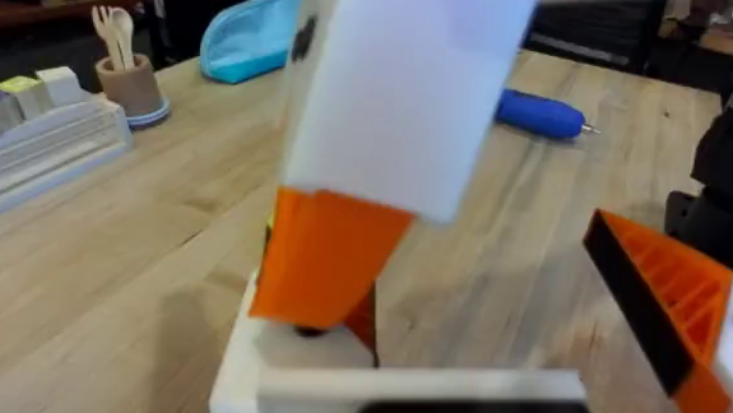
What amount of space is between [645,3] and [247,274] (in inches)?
62.16

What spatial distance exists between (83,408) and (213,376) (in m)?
0.077

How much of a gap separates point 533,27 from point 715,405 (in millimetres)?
1843

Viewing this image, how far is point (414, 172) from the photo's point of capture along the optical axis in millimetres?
91

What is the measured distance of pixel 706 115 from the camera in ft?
2.303

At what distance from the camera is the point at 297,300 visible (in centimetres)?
10.5

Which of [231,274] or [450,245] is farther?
[450,245]

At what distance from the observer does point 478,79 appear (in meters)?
0.088

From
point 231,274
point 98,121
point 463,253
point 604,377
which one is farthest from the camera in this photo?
point 98,121

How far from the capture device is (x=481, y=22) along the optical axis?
0.277ft

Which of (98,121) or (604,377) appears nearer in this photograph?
(604,377)

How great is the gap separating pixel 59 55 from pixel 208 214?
297.0 cm

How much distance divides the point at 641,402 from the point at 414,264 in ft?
0.627

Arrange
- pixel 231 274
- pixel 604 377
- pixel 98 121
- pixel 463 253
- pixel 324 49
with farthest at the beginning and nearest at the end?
pixel 98 121 > pixel 463 253 > pixel 231 274 > pixel 604 377 > pixel 324 49

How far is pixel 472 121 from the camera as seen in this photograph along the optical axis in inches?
3.53

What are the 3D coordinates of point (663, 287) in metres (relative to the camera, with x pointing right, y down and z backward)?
(0.067, 0.018, -0.104)

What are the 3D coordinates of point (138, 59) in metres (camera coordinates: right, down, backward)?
(-0.273, -0.176, -0.558)

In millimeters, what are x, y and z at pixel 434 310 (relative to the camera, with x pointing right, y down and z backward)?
(54, 82, -368)

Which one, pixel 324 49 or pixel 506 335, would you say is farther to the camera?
pixel 506 335

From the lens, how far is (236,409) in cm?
7.5

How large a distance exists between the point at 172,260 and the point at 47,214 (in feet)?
0.458

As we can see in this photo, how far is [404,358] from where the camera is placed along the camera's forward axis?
331mm

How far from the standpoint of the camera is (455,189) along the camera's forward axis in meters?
0.094
